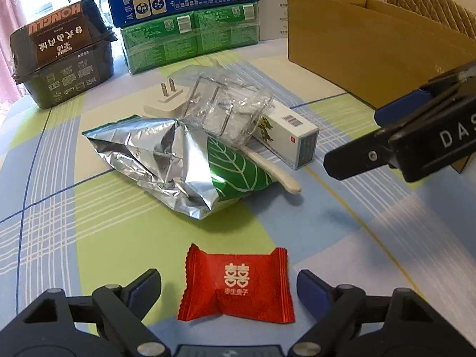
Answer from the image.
Q1. right or left: where does the white box located at (288,133) have to go to get to the white plug?
A1. Left.

Q2. Is the red candy wrapper at a smaller or larger distance from the camera than the white plug? Say closer or farther.
A2. Closer.

Q3. Which way must the red candy wrapper move to reach the white plug, left or right?
A3. Left.

